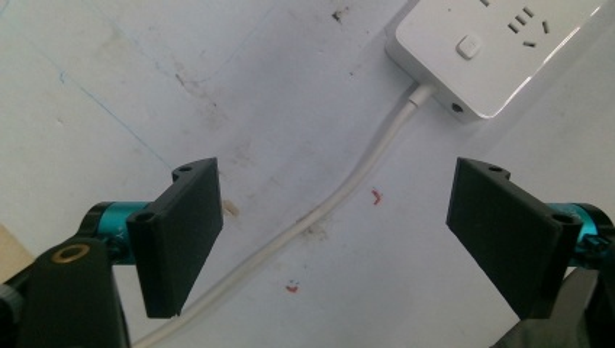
Input: How far off is the spot at pixel <473, 270> from whoever took this picture in meters?
Output: 0.24
Input: How far from the spot at pixel <332, 54> is the spot at pixel <534, 41> in meters?
Output: 0.13
Input: How far off is the spot at pixel <277, 152> from whoever took this picture in meters?
Output: 0.24
Input: how far between the spot at pixel <406, 58> and the spot at pixel <585, 132>
Answer in meters.
Output: 0.14
Input: Is the spot at pixel <534, 41> nearer than 0.4 meters to the camera or not? Write 1 for yes and 0 for no.
Output: 1
